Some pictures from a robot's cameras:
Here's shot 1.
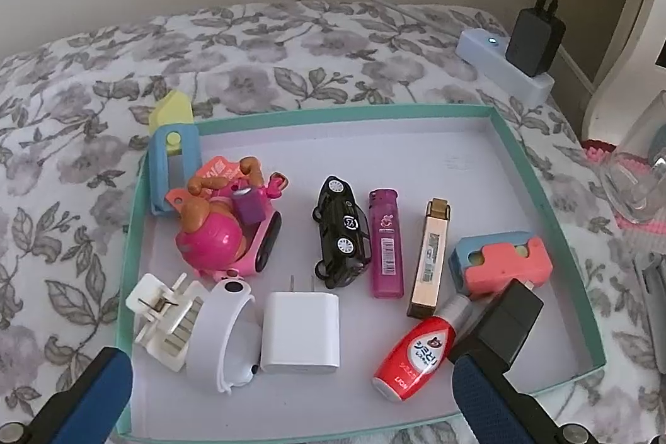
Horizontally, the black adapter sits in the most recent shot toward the right.
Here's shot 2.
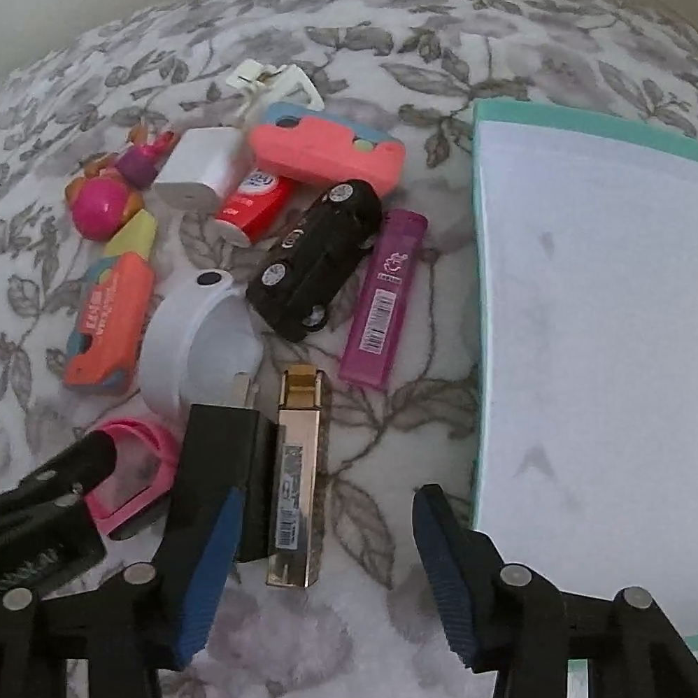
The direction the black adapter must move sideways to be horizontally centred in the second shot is right.
